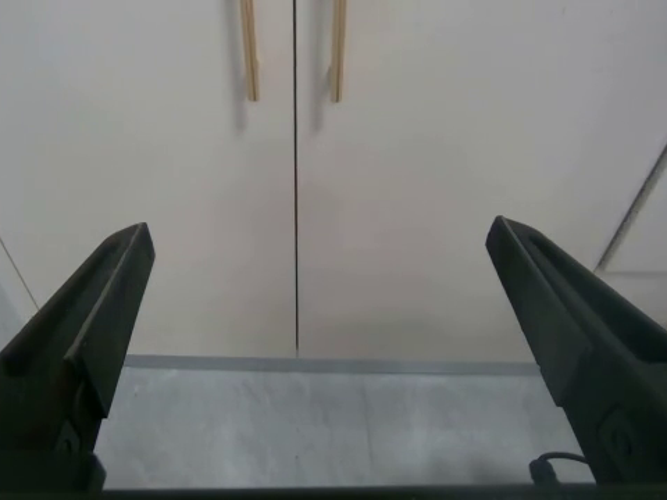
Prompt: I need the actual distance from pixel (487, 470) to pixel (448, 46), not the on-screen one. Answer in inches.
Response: Roughly 24.0 inches

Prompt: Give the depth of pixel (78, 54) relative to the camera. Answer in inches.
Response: Roughly 16.0 inches

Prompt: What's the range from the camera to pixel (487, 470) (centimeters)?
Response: Roughly 70.2 centimeters

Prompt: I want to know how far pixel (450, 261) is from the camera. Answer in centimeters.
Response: Roughly 60.2 centimeters

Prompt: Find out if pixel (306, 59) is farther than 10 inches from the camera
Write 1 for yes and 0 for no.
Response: 1

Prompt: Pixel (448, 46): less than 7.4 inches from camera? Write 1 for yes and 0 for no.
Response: 0

